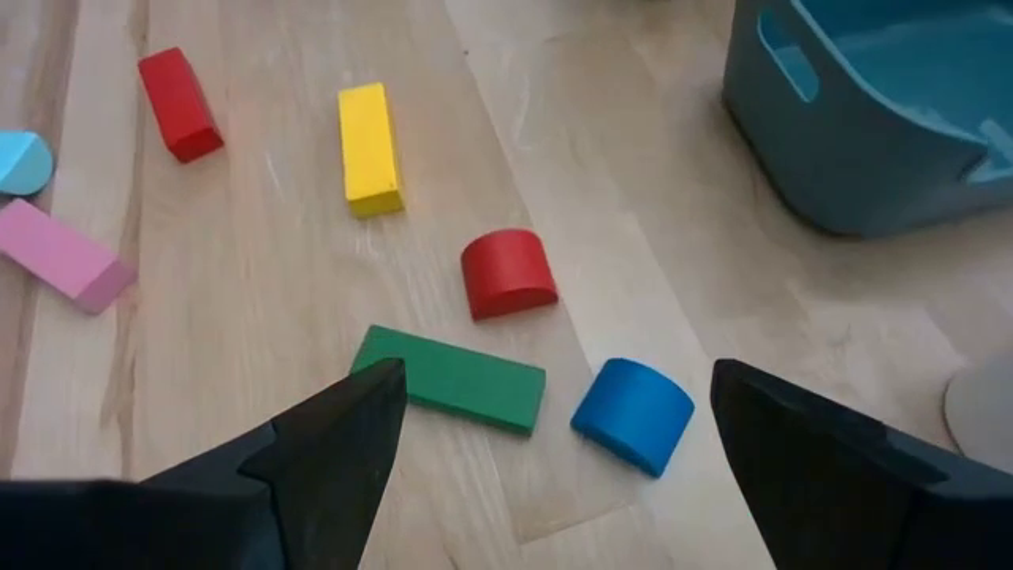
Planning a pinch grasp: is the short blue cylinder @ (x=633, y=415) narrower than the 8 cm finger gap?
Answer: Yes
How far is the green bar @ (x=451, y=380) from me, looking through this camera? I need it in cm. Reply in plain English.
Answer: The green bar @ (x=451, y=380) lies at roughly 19.5 cm from the camera.
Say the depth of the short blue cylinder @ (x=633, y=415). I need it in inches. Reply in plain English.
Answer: Seen from the camera, the short blue cylinder @ (x=633, y=415) lies at a depth of 7.0 in.
